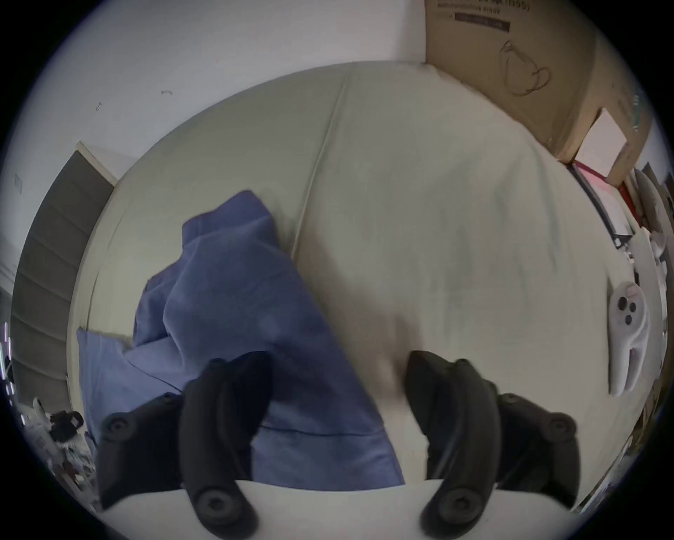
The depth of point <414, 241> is 12.9 centimetres.
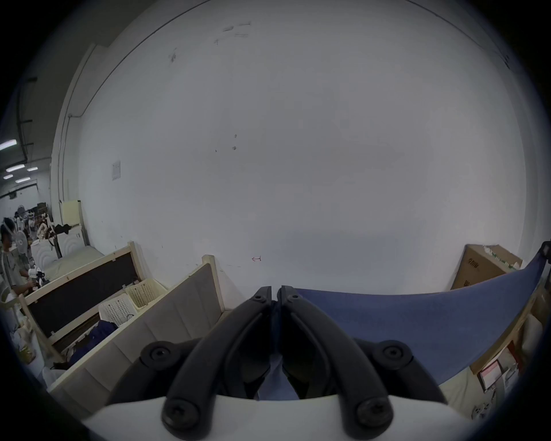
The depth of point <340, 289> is 74.7 centimetres.
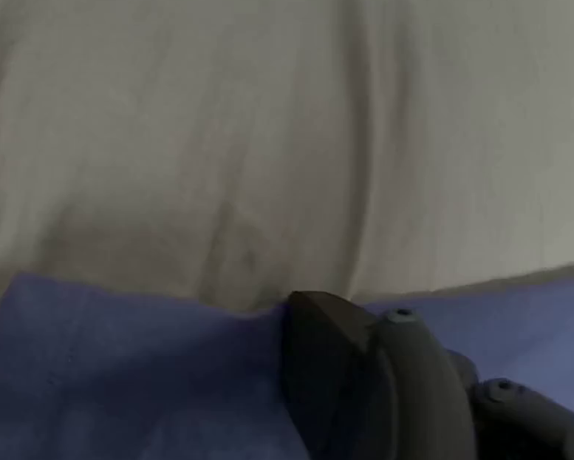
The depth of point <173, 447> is 9.4 centimetres.
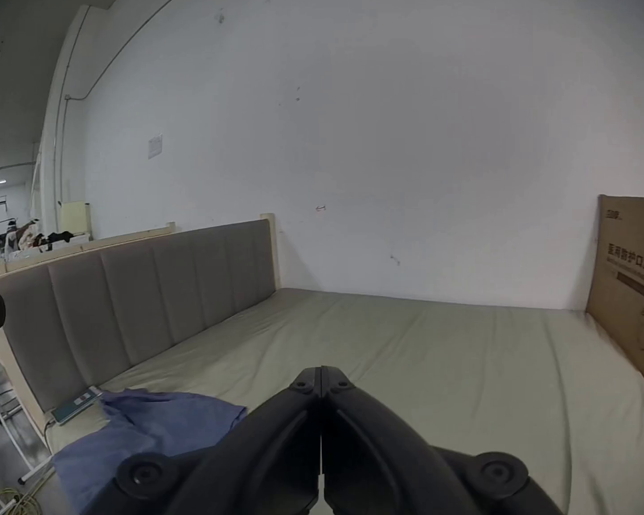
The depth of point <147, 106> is 156.9 centimetres.
